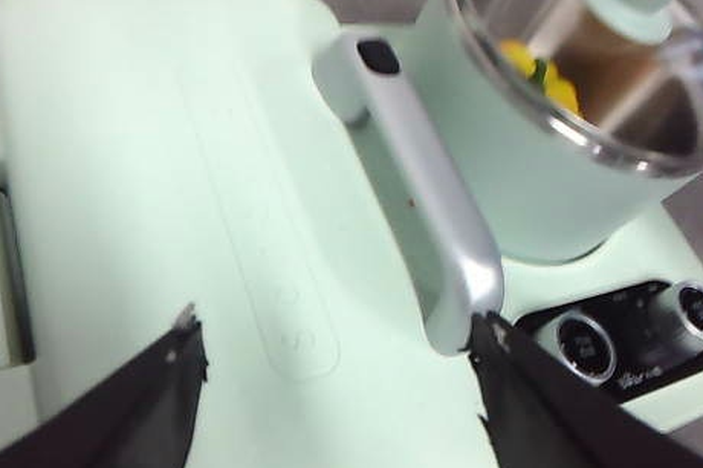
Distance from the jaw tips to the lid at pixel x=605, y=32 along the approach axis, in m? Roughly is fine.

0.22 meters

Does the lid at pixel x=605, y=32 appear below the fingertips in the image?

no

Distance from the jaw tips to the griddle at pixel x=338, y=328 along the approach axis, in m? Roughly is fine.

0.11 meters

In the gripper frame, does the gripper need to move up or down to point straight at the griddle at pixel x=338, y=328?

down

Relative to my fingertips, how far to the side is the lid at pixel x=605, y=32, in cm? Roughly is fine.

12 centimeters right

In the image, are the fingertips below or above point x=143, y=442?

above

